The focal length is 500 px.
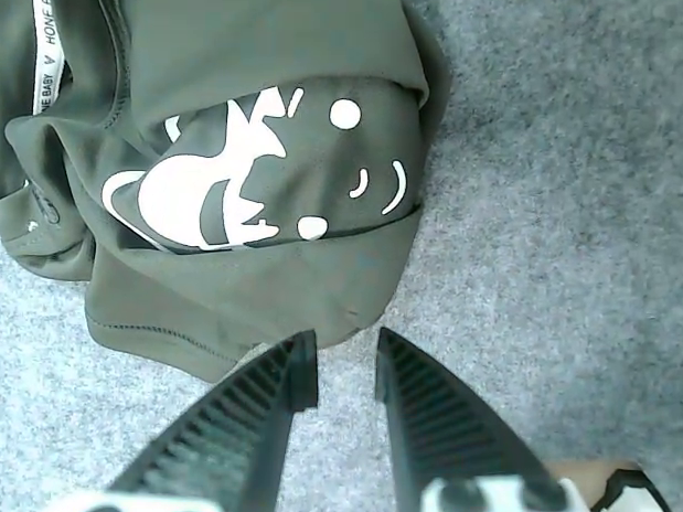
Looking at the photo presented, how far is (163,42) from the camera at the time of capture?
0.177 m

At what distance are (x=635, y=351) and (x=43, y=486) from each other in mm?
304

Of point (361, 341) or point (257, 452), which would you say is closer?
point (257, 452)

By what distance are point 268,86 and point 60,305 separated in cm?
15.8

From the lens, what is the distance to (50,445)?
0.262 m

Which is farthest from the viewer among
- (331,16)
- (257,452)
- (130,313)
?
(130,313)

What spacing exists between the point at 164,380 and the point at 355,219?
0.443 feet

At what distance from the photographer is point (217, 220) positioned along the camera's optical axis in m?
0.175

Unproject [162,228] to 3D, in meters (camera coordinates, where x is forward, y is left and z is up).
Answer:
(0.177, 0.063, 0.010)

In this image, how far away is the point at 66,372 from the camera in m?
0.251

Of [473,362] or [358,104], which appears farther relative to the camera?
[473,362]

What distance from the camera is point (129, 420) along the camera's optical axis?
0.254m

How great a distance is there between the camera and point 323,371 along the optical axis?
234 mm

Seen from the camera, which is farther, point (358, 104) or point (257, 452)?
point (358, 104)

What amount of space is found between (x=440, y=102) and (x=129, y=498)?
0.161 meters

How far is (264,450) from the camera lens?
0.091m

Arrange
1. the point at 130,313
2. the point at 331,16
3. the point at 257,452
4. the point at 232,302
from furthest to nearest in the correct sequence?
the point at 130,313, the point at 232,302, the point at 331,16, the point at 257,452

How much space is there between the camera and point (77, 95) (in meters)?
0.211

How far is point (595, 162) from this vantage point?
20.1 cm

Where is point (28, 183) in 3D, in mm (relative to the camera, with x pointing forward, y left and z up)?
(216, 134, 31)

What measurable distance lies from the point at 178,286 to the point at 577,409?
180mm

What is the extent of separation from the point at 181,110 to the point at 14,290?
0.140 metres

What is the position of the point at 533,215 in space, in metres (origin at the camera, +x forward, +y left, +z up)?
(0.208, -0.080, 0.017)
